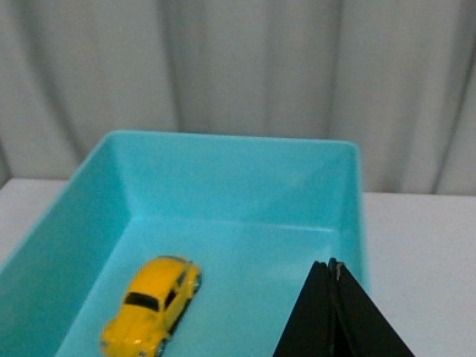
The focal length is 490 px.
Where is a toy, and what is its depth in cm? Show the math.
Pixel: (162, 289)
Opposite edges: (125, 295), (176, 324)
Apparent span = √((176 - 125)² + (324 - 295)²) = 59 px
Actual span ≈ 4.7 cm
Distance from the camera = focal length × actual span / apparent span = 490 × 4.7 / 59 = 39.0 cm
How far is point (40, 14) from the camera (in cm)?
45.6
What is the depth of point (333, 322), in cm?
7.9
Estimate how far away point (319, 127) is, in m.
0.52
